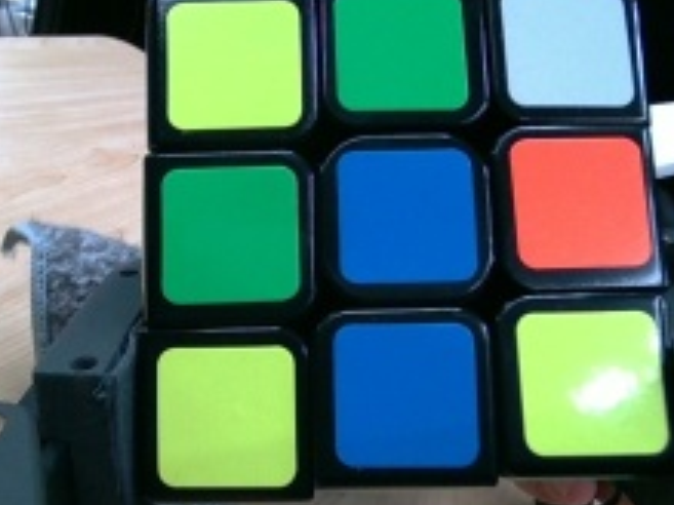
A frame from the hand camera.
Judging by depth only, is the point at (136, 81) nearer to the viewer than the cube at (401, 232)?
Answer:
no
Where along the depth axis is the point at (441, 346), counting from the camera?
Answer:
8.0 centimeters
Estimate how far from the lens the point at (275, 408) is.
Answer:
7.8 centimeters
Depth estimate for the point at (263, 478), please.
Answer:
7.6 centimeters
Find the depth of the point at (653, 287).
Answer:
8.2 centimeters
